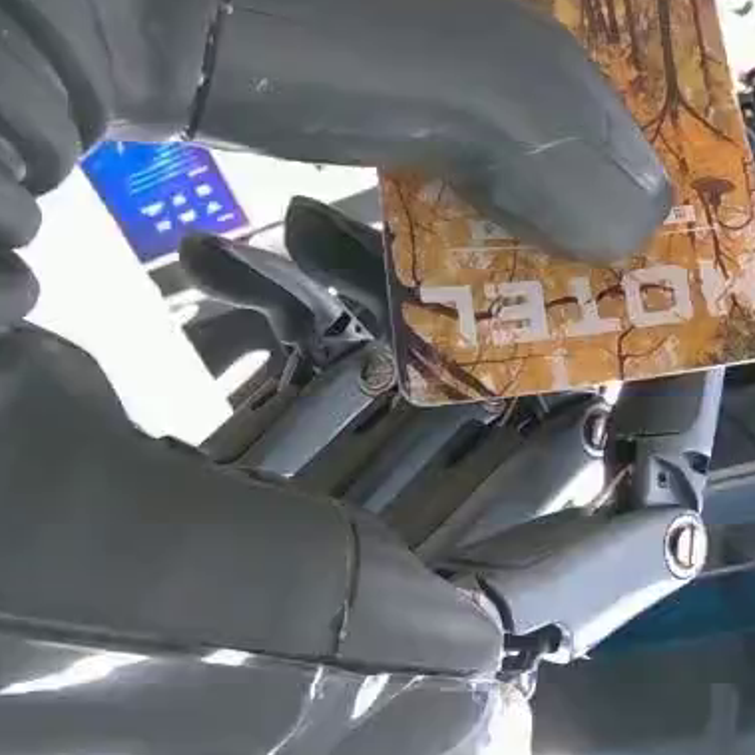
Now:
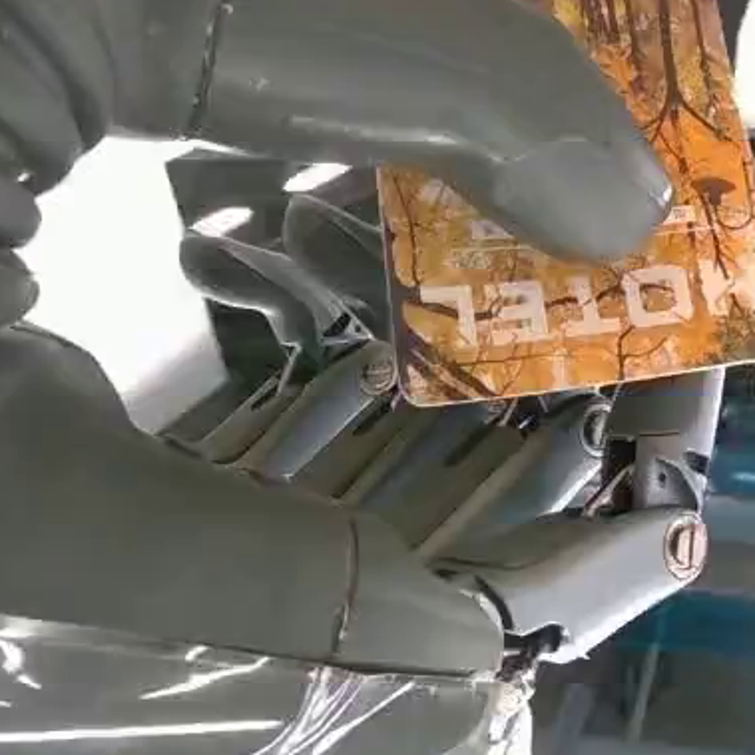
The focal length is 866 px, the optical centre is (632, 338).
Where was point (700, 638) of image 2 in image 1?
out of view
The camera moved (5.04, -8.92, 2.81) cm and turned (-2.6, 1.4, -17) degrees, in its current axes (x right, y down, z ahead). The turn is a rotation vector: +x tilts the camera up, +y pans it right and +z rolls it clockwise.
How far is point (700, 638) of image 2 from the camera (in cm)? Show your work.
Same point in image 1: out of view, so can't triangulate
Depth ≈ 218.1 cm
